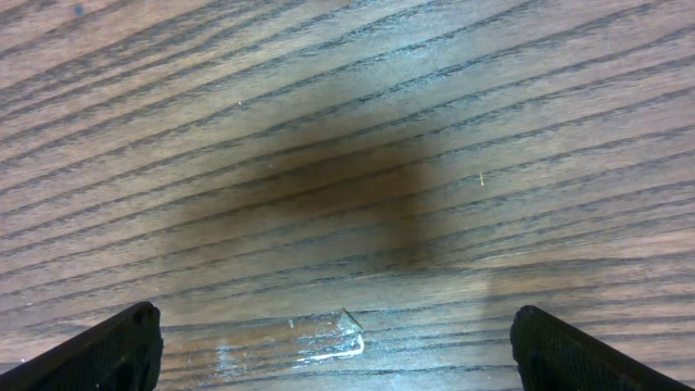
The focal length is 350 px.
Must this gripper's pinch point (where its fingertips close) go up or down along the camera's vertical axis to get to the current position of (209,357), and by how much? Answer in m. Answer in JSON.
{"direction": "down", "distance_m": 0.024}

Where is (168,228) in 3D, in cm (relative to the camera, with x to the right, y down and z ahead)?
(-6.0, 1.2, 12.0)

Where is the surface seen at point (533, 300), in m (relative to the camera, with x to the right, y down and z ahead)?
(0.062, 0.035, 0.114)

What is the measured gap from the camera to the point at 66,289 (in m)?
0.13

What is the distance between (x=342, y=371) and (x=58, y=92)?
134mm

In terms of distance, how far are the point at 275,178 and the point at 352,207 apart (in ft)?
0.09

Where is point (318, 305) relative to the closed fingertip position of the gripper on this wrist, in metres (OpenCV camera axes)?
(-0.008, 0.003, 0.025)

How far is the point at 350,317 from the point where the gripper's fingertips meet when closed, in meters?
0.03

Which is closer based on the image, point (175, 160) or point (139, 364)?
point (139, 364)

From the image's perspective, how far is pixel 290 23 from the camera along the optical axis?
0.11m

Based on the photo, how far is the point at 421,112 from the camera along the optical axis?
0.354 ft

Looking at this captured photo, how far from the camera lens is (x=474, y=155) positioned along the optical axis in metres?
0.11

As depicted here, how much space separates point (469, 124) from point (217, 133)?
0.08 meters

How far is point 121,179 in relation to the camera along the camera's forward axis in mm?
118

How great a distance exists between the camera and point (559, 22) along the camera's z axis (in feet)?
0.33

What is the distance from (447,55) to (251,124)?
6.4cm

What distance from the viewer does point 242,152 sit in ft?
0.37

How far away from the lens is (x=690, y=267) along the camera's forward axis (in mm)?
109

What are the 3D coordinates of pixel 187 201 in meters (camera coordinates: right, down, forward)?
(-0.053, 0.003, 0.118)

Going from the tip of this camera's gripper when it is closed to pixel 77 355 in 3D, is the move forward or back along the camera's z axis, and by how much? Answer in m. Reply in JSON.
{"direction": "back", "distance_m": 0.029}

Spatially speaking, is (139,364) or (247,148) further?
(247,148)

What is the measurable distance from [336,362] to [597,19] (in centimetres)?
13.5

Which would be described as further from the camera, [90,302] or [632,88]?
[90,302]

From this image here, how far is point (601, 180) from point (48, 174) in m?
0.18

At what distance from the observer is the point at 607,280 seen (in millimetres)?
111
